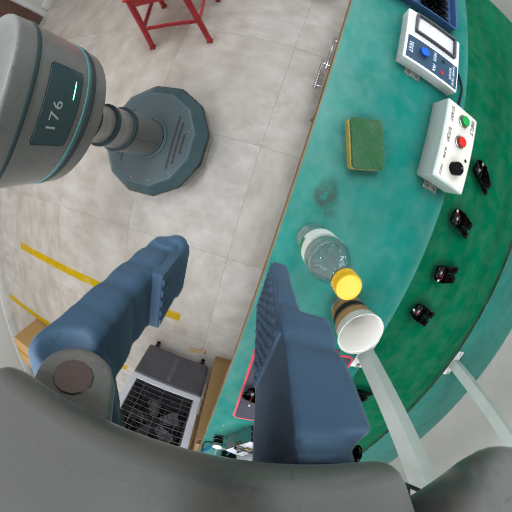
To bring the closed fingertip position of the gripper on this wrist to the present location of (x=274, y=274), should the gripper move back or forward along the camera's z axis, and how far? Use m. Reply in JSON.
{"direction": "back", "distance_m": 0.022}

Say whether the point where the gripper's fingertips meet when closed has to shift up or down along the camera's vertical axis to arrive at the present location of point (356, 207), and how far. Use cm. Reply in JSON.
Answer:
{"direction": "up", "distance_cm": 11.0}

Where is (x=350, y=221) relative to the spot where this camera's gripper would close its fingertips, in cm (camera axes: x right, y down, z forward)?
(17.8, -8.4, 28.7)

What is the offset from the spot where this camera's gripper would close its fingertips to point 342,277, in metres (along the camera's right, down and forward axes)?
(0.086, 0.005, 0.093)

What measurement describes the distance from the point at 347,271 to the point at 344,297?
2.8 centimetres

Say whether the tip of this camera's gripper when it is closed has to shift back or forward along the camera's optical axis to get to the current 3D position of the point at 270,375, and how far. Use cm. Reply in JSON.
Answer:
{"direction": "back", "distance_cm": 7.2}

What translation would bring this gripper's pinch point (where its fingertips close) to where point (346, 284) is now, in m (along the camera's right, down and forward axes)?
(0.091, 0.013, 0.094)

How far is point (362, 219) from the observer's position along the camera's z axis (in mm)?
428

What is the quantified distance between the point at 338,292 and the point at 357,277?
0.085 feet

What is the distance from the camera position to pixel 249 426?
63.8 cm

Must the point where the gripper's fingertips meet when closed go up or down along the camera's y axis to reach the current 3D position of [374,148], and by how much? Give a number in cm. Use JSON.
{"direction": "up", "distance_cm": 20.7}

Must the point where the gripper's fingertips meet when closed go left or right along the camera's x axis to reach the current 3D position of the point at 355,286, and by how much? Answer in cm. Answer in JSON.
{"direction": "right", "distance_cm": 10.2}

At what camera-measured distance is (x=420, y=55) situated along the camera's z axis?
0.275 m

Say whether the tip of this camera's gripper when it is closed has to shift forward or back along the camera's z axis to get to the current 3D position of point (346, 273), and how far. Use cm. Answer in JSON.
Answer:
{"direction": "forward", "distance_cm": 9.5}

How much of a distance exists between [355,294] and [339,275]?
28 mm

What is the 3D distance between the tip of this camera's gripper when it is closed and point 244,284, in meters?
1.169

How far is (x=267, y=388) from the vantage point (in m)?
0.070

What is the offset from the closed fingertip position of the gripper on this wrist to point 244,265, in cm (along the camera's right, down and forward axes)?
(-6.5, 3.3, 112.3)

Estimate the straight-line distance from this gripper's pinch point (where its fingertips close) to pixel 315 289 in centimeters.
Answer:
35.8

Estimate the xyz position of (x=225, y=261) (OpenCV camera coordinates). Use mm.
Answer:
(-163, 29, 1262)
